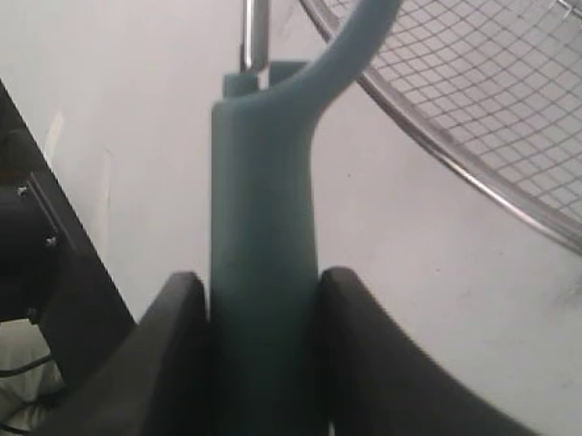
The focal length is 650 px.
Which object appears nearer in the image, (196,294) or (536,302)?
(196,294)

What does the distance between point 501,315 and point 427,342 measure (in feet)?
0.116

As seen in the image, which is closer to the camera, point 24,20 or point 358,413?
point 358,413

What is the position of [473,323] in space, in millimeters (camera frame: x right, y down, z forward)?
(68, 39, 254)

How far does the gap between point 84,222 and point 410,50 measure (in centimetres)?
33.2

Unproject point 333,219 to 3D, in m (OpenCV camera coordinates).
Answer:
(0.020, 0.001, 0.306)

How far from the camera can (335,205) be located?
30.4cm

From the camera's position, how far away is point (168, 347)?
87 mm

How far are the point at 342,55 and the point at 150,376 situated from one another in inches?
2.36

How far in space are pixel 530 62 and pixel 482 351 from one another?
0.349ft

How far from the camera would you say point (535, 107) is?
0.756 feet

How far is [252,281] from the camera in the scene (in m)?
0.103

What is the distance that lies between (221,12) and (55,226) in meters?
0.242

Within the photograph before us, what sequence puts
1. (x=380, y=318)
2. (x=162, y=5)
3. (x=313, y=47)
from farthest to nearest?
(x=162, y=5), (x=313, y=47), (x=380, y=318)

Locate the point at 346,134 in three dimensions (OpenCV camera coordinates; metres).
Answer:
(0.025, -0.038, 0.298)

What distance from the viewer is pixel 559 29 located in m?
0.222

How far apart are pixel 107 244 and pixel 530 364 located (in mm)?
331

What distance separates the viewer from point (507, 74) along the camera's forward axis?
9.32 inches

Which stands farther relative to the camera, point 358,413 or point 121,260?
point 121,260

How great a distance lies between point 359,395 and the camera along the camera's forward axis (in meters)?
0.080

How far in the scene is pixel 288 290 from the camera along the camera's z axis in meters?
0.104

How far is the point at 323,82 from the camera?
0.107 meters

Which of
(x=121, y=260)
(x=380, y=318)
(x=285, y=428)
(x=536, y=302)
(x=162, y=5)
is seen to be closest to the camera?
(x=285, y=428)
